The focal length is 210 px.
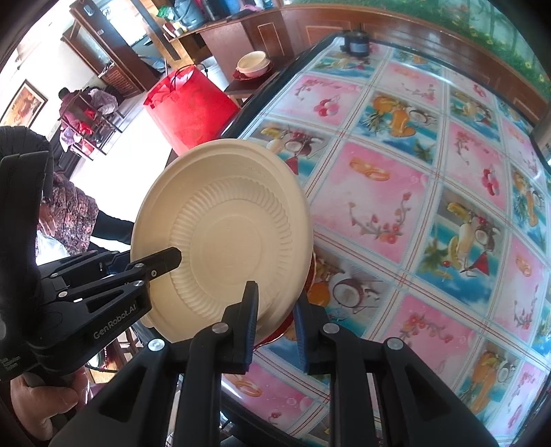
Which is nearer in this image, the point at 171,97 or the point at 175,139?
the point at 171,97

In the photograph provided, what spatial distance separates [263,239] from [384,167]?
189 mm

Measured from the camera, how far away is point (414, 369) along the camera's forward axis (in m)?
0.049

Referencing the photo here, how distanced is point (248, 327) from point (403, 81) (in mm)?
461

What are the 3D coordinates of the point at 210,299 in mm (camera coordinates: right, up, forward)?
(-49, -52, 155)

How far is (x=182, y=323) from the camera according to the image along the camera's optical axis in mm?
142

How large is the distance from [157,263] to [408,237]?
24.6 cm

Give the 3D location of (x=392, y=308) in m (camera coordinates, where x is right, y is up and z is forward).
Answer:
(0.123, -0.078, 0.185)

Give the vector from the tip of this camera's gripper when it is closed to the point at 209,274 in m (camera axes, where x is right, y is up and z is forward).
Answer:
(-0.052, 0.003, 0.032)

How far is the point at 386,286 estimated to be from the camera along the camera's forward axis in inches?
7.65

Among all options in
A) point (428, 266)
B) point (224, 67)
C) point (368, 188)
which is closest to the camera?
point (428, 266)

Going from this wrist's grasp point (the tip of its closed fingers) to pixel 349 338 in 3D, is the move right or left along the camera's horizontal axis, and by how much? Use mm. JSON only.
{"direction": "right", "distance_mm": 28}

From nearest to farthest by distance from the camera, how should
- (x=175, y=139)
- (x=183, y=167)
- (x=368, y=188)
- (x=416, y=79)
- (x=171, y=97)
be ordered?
(x=183, y=167), (x=368, y=188), (x=416, y=79), (x=171, y=97), (x=175, y=139)

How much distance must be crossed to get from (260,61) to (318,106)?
2.343ft

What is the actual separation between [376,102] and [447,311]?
318 millimetres

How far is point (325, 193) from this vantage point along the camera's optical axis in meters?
0.245

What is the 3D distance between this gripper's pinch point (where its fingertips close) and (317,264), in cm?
10.4

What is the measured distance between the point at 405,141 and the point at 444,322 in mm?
239

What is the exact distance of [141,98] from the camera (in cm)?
232.5

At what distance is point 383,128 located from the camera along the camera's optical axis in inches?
9.88

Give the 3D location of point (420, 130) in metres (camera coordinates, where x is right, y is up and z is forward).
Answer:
(0.221, 0.155, 0.234)

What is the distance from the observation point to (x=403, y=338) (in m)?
0.171

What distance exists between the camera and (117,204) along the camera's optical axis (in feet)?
5.070

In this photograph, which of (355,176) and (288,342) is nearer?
(288,342)

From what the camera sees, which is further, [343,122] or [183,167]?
[343,122]

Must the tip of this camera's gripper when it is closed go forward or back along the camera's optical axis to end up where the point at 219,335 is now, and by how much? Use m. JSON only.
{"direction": "back", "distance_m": 0.056}

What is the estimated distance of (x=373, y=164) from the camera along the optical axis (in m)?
0.239
